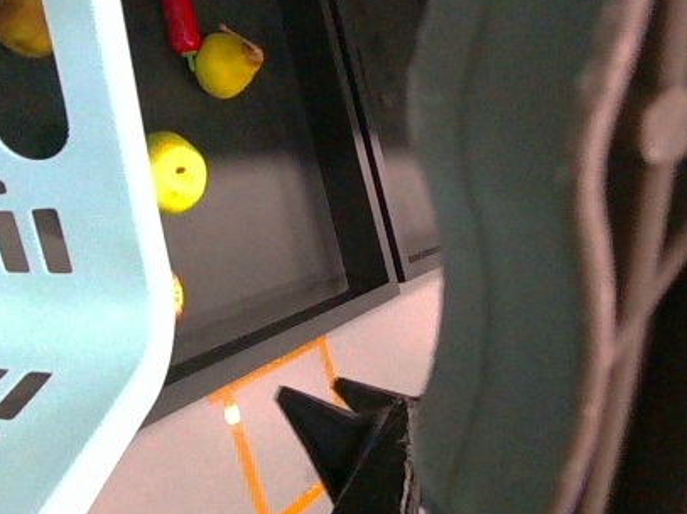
How much is the distance from point 124,336 to point 178,189? Give it in inches. A rough figure will do. Return JSON.

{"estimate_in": 17}

Let me know the depth of point 181,150. Give it in inches. A rough figure will do. Return JSON.

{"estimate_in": 25}

Say the depth of point 29,315. Give it in inches. A rough figure will do. Return JSON.

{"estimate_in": 10}

Check if point 4,353 is closer to camera than point 362,154. Return JSON.

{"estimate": true}

For this photo, is point 264,250 or point 124,336 closer to the camera? Return JSON.

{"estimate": "point 124,336"}

Camera-to-point 178,189 range? Give it in inches. A rough figure will do. Return JSON.

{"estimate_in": 25}

Quick check: how far is point 264,250 from point 4,353? Give it in inches. A rough figure will do. Return JSON.

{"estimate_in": 23}

